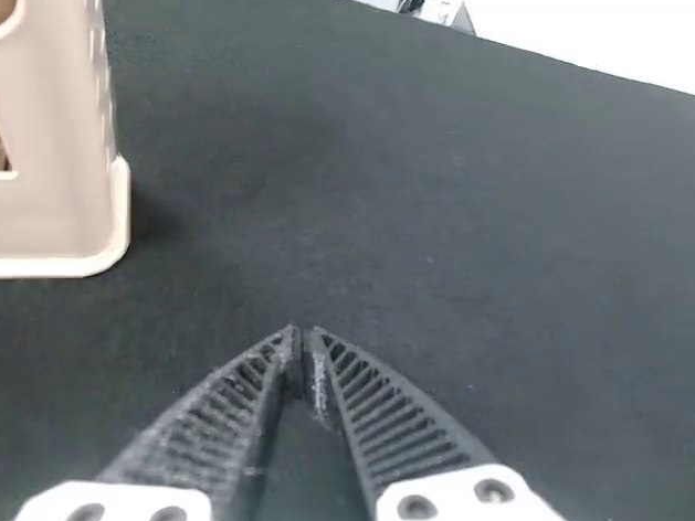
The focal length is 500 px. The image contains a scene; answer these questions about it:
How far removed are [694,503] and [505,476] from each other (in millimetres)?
195

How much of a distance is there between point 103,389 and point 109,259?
5.3 cm

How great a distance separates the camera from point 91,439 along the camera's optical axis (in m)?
0.169

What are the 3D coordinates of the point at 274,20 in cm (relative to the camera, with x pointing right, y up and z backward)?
(-4.9, 16.0, -33.3)

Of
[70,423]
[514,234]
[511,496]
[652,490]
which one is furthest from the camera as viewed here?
[514,234]

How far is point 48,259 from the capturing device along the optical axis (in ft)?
0.635

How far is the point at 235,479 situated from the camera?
84 millimetres

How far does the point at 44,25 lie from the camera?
4.87 inches

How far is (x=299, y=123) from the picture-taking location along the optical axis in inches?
11.06

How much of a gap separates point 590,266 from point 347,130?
15.5cm

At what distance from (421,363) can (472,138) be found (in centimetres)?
16.3

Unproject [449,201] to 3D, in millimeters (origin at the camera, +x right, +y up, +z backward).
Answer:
(56, 33, -276)

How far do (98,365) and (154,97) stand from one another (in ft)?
0.484

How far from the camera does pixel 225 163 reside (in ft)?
0.819

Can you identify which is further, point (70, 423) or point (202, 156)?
point (202, 156)

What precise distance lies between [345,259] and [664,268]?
194 mm

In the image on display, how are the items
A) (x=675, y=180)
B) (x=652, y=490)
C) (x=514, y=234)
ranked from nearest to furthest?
(x=652, y=490), (x=514, y=234), (x=675, y=180)

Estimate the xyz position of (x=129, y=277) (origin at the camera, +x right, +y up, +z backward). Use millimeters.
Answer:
(-89, -7, -204)

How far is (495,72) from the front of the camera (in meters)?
0.370

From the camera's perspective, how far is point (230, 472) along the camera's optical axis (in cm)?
8.5

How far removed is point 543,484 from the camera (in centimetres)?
20.3

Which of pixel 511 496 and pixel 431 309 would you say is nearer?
pixel 511 496

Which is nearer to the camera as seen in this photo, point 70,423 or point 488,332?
point 70,423
